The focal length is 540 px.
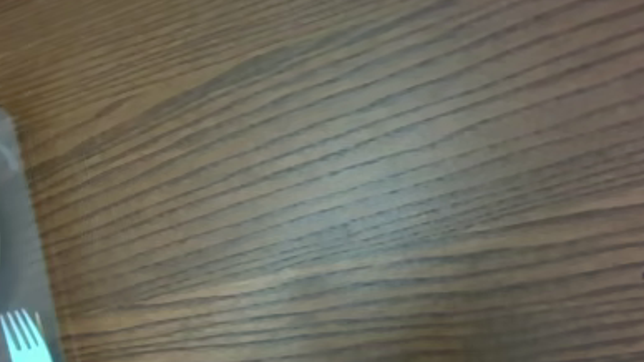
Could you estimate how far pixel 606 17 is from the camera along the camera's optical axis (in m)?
0.287

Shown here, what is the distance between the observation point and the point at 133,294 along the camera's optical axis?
0.292 m

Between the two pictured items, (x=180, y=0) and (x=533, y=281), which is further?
(x=180, y=0)

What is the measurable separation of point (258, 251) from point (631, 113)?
191mm

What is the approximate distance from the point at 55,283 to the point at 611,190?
297 millimetres

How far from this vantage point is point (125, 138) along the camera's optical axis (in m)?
0.306

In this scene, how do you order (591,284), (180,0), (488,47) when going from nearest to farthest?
1. (591,284)
2. (488,47)
3. (180,0)

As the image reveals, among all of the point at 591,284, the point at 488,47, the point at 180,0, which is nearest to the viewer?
the point at 591,284

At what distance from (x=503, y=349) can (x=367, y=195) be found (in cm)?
9.8

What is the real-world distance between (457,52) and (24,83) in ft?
0.839

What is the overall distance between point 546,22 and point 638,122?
6.4 centimetres

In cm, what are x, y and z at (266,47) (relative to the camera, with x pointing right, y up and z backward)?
(-3.2, 7.4, -30.4)

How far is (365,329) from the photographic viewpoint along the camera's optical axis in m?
0.277

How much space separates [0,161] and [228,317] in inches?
6.29

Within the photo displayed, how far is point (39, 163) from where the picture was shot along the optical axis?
0.310 meters

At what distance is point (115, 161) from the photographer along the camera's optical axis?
30.4 cm

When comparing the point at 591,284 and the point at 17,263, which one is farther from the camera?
the point at 17,263

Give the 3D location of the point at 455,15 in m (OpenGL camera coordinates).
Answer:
(0.066, 0.084, -0.295)

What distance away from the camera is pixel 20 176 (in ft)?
1.010

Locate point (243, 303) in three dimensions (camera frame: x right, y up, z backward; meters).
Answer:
(-0.043, -0.066, -0.285)

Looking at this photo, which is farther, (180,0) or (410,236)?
(180,0)

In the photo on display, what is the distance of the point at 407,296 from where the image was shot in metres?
0.277

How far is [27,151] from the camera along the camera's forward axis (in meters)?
0.312
